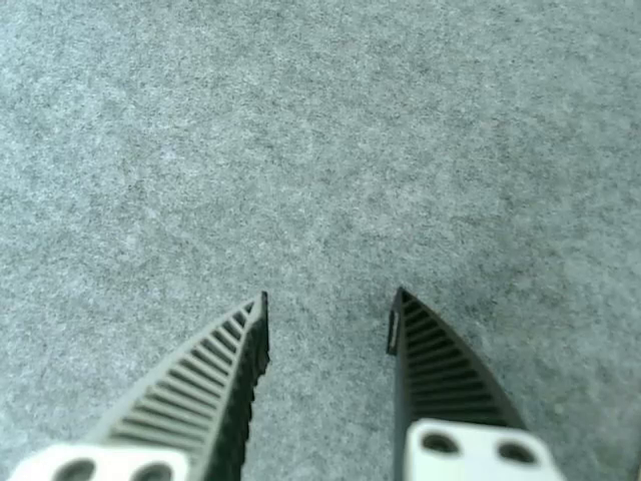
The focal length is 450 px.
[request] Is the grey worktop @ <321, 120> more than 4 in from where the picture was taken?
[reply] Yes
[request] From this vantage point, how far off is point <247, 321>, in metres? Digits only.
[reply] 0.115
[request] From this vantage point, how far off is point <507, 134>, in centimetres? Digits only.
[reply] 22.2
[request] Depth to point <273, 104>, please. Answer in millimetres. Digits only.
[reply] 226
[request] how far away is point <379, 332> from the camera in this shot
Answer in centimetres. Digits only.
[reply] 20.2
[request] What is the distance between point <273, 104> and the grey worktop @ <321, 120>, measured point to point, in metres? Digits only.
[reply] 0.025
